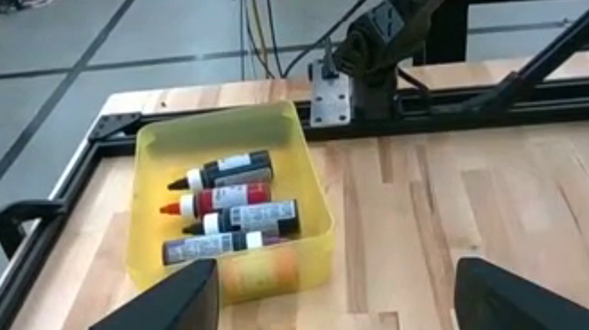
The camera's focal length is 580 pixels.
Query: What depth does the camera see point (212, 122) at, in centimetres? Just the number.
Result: 70.0
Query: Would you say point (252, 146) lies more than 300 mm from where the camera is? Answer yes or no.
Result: Yes.
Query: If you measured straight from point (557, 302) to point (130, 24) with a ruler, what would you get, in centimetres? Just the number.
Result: 377.3
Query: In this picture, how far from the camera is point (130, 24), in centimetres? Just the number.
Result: 359.6
